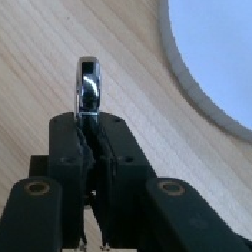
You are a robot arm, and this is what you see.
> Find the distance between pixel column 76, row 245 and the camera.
3.1 in.
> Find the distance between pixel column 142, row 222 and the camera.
3.1 in.
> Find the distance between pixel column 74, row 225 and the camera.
3.1 in.
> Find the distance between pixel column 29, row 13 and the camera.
7.4 in.
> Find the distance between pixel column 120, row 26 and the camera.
7.9 in.
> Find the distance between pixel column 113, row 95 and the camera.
7.6 in.
